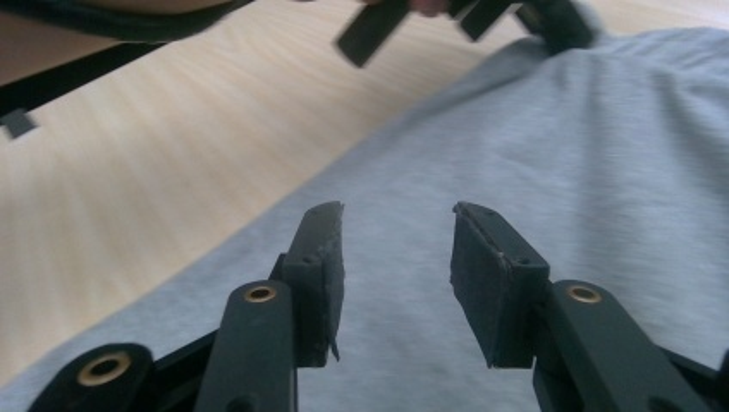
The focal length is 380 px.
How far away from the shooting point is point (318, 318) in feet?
0.243

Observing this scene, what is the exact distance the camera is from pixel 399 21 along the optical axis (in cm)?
21.2

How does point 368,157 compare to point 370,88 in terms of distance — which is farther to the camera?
point 370,88

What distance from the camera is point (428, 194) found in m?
0.200

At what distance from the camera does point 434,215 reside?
19.2 cm

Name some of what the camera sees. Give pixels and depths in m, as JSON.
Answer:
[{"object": "grey cloth", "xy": [551, 163], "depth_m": 0.187}]

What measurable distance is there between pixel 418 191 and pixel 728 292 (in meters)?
0.129

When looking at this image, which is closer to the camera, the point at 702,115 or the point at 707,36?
the point at 702,115

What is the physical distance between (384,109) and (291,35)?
15.0 cm

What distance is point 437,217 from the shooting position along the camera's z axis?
0.626ft

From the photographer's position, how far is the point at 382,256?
18.7cm

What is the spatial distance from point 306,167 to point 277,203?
0.032 metres

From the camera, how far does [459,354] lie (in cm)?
15.1

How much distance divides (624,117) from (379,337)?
6.28 inches

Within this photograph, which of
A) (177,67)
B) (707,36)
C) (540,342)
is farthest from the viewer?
(177,67)

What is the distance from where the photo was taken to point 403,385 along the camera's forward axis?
0.486 feet

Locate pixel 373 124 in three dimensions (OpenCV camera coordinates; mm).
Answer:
(7, -55, 252)

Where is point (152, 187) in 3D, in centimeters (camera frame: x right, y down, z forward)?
(-14.1, -1.2, 24.8)
